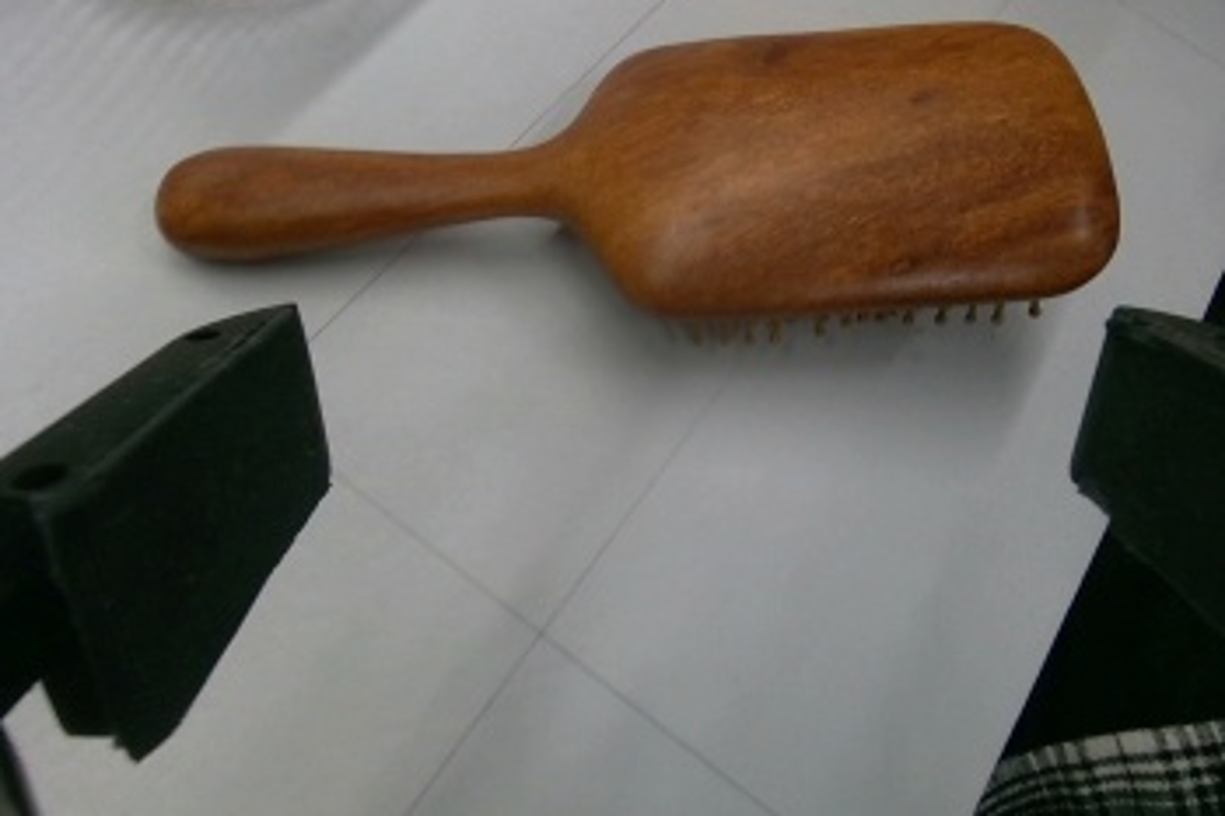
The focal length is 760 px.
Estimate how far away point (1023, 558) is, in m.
0.203
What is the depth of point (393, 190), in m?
0.190
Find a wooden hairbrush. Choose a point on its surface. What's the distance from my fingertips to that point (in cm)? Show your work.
Where the fingertips would meet: pixel (684, 370), depth: about 10.8 cm
Wooden hairbrush: pixel (827, 173), depth: about 17.9 cm
Ahead = object depth - fingertip depth = 17.9 - 10.8 = 7.1 cm
Right of the fingertips: about 3.7 cm
Down from the fingertips: about -5.0 cm
Distance = sqrt(ahead^2 + right^2 + down^2) = sqrt(7.1^2 + 3.7^2 + (-5.0)^2) = 9.4 cm
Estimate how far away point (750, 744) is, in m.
0.178
